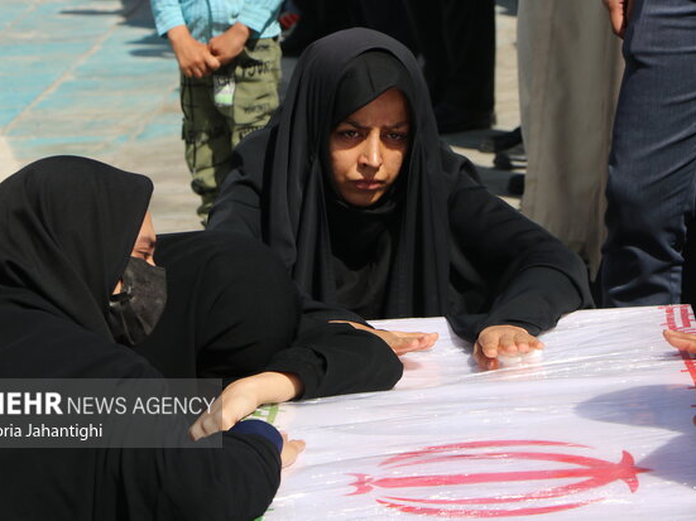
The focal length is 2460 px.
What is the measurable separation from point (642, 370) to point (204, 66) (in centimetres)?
450

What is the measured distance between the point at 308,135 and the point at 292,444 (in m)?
2.20

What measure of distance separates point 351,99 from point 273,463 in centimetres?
222

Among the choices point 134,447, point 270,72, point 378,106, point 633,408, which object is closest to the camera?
point 134,447

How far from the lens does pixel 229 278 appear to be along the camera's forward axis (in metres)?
4.31

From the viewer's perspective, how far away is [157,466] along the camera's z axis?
3383 mm

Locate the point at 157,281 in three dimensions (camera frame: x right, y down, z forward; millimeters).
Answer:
(-326, 37, 4204)

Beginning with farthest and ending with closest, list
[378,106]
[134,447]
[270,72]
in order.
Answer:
[270,72] > [378,106] > [134,447]

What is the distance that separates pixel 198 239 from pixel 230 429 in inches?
28.7

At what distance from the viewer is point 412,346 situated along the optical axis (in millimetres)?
4726

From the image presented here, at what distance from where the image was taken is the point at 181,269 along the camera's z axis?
433 centimetres

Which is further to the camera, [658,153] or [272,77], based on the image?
[272,77]

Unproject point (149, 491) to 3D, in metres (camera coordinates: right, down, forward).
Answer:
(-0.27, 0.32, 3.39)

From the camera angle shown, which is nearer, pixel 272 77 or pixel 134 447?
pixel 134 447

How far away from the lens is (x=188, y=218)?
10.4 meters

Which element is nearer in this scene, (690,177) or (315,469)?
(315,469)

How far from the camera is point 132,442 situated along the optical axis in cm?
341

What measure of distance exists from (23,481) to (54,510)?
0.06 meters

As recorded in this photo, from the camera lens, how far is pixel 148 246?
418cm

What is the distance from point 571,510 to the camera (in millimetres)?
3500

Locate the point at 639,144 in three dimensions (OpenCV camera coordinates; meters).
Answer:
(0.71, -0.28, 5.98)

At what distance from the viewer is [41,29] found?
59.2 feet

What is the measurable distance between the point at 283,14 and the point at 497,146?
411 centimetres
